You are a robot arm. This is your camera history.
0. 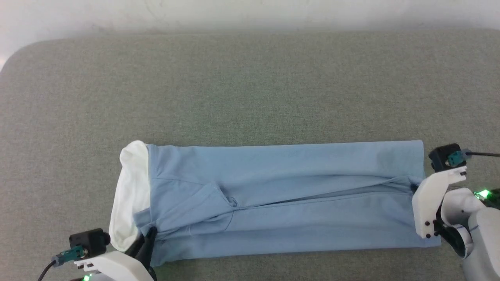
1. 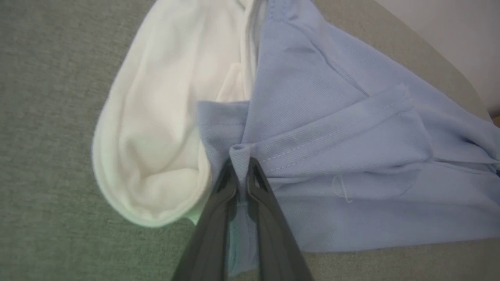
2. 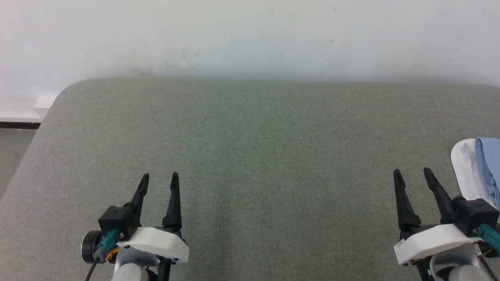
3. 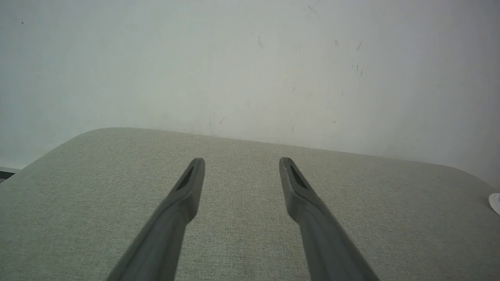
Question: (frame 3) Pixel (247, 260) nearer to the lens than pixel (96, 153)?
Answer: yes

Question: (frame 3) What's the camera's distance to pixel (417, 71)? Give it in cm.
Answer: 51.7

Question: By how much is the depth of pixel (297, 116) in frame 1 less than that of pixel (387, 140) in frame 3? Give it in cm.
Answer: 48.3

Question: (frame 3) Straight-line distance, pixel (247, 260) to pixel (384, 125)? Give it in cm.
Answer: 59.8

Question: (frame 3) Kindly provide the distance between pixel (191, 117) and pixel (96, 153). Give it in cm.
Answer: 28.8

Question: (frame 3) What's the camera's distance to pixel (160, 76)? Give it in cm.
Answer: 53.4

